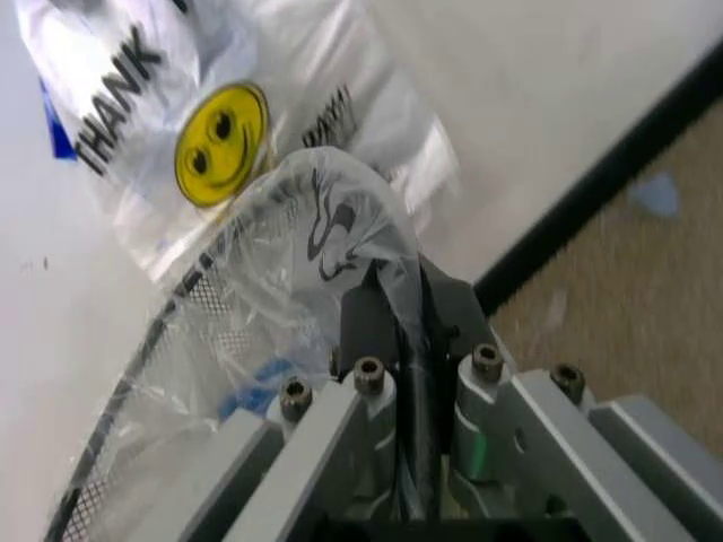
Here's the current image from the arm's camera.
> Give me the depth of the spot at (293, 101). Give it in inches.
That's 12.8 inches.
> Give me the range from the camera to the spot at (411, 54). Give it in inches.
The spot at (411, 54) sits about 14.6 inches away.
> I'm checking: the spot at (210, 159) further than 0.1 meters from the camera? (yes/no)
yes
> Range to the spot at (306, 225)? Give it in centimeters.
That's 16.0 centimeters.
